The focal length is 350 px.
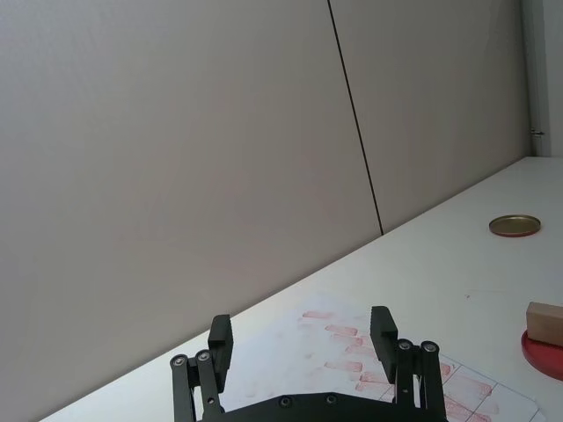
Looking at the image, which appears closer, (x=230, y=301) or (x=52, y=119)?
(x=52, y=119)

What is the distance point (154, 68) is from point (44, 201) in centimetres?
20.9

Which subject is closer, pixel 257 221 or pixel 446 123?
pixel 257 221

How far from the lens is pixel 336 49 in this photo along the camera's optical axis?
55.2 centimetres

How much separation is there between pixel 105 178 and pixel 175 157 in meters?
0.090

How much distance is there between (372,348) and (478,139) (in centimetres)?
58.4

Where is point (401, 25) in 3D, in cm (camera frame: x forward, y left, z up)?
(60.2, -21.2, 32.9)

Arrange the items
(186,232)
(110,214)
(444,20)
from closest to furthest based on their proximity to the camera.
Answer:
(110,214), (186,232), (444,20)

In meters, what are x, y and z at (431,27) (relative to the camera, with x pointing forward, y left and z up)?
(0.634, -0.279, 0.342)

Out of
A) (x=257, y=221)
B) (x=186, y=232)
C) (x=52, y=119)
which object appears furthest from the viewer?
(x=257, y=221)

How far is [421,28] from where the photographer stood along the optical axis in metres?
0.625

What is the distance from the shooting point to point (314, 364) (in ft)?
1.229

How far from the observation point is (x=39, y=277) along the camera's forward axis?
411mm

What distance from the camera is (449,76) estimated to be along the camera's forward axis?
2.216 ft

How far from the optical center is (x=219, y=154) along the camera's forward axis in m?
0.490

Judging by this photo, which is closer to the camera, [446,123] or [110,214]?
[110,214]

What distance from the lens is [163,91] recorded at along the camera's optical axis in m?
0.444

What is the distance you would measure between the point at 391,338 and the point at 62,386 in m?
0.461

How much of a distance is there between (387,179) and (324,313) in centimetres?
30.9

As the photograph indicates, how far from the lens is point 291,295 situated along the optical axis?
1.690 ft

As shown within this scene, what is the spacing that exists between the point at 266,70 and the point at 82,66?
237mm

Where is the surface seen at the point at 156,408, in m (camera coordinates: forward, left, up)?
(0.384, 0.139, -0.219)

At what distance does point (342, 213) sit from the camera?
1.996ft
